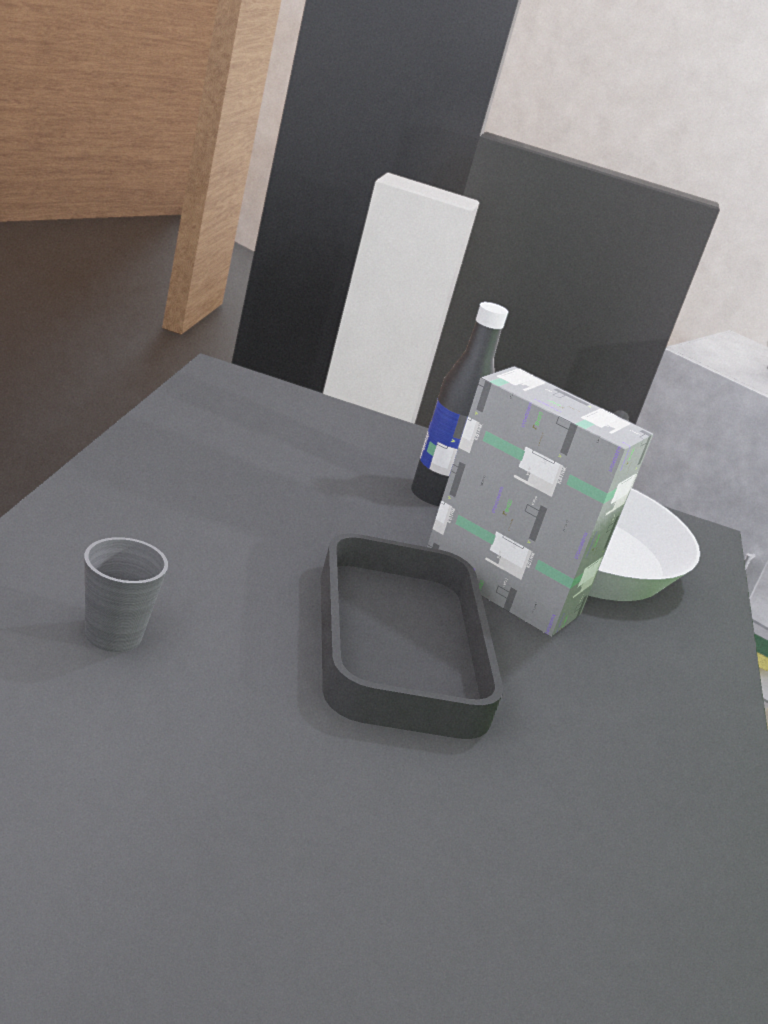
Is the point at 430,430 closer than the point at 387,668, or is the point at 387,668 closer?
the point at 387,668

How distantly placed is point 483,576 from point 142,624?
36.9 centimetres

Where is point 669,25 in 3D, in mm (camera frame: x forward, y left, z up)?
(3419, -851, 1451)

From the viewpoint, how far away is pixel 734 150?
338.2cm

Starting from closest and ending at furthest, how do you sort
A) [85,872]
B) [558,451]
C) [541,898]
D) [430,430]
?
1. [85,872]
2. [541,898]
3. [558,451]
4. [430,430]

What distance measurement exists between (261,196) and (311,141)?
188.7cm

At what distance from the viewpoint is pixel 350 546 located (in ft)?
3.692

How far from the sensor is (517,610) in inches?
44.77

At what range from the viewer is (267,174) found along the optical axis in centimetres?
454.8

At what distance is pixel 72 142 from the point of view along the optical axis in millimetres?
4293

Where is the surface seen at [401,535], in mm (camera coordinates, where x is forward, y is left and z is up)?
(1225, -19, -25)

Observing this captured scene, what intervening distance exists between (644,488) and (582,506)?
4.654ft

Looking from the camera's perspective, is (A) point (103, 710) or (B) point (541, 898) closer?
(B) point (541, 898)

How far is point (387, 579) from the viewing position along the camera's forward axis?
113.4cm

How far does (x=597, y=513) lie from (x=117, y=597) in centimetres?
44.1

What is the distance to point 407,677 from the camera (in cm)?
100.0

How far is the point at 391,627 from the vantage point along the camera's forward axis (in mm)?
1061
